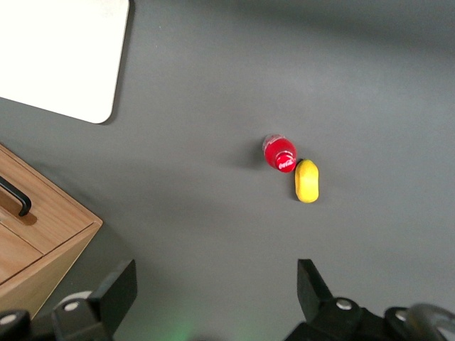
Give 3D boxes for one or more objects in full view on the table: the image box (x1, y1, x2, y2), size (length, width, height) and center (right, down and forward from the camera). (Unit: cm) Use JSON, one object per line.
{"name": "red Coca-Cola bottle", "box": [262, 134, 297, 173], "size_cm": [4.4, 4.1, 17.8], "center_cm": [8.1, -3.8, 45.5]}

